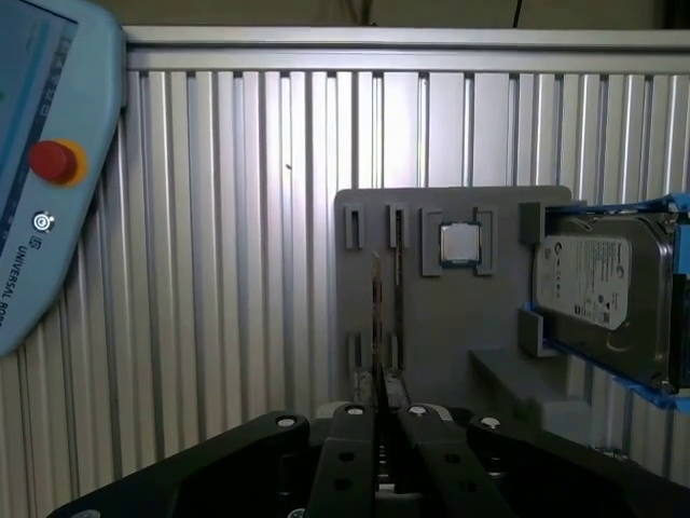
Is the separation between pixel (x=388, y=365) and the camera under 20in?
Answer:
yes
From this vantage point, how far off is pixel (x=417, y=352)?
Answer:
14.9in
Which one is less deep in the scene, pixel (x=353, y=427) or pixel (x=484, y=25)?
Answer:
pixel (x=353, y=427)
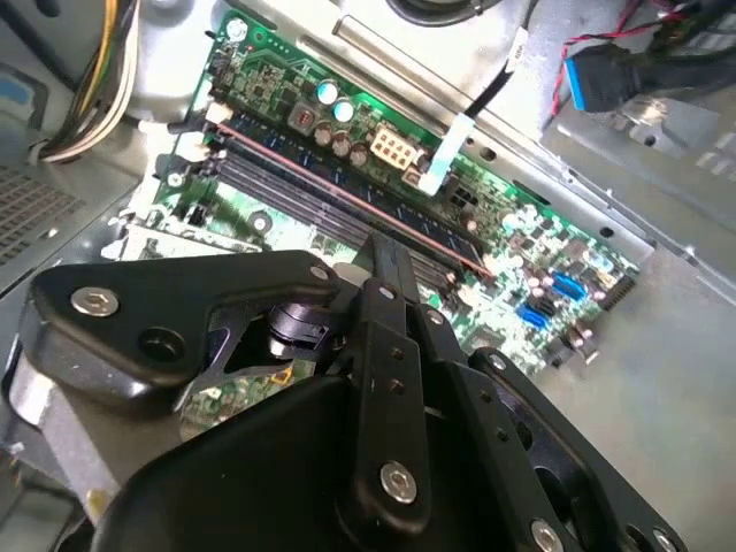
Is the separation between pixel (x=650, y=67) and the camera under 9in?
Answer:
yes
From this vantage point, how far off is pixel (x=36, y=305)?
Answer:
2.5in
Which one is less deep in the scene, pixel (x=713, y=46) or pixel (x=378, y=55)?
Answer:
pixel (x=713, y=46)
